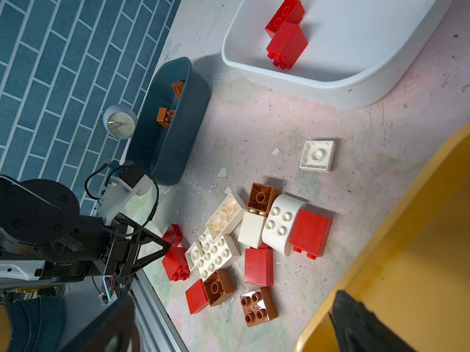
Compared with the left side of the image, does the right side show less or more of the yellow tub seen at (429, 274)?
More
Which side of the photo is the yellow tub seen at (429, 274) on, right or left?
Right
